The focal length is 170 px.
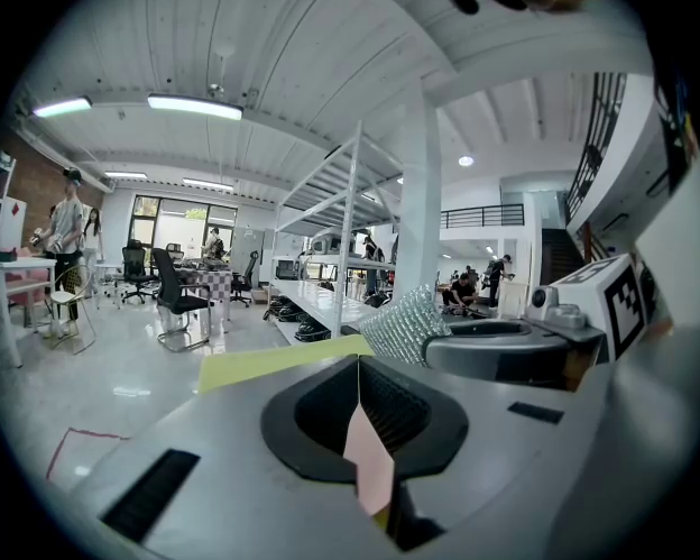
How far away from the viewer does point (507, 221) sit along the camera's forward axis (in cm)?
488.5

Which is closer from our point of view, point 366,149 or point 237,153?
point 366,149

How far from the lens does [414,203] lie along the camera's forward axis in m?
1.117

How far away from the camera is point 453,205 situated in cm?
612.5

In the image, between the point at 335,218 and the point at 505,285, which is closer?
the point at 335,218

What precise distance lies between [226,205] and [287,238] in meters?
2.224

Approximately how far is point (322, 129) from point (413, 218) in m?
2.147

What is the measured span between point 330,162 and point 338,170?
19.1 cm

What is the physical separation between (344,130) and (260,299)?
143.31 inches

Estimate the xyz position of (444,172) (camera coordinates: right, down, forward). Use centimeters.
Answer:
(355.1, -404.2, 516.6)

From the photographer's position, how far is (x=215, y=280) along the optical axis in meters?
1.751

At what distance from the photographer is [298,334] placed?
1626mm

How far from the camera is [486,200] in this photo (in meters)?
5.232

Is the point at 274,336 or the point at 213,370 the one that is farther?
the point at 274,336

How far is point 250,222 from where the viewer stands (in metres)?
4.613

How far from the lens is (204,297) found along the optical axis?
168.3cm

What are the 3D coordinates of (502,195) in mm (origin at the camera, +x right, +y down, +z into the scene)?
(5965, -3277, 4815)

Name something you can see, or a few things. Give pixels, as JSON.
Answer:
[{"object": "scrubber", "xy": [410, 326]}]
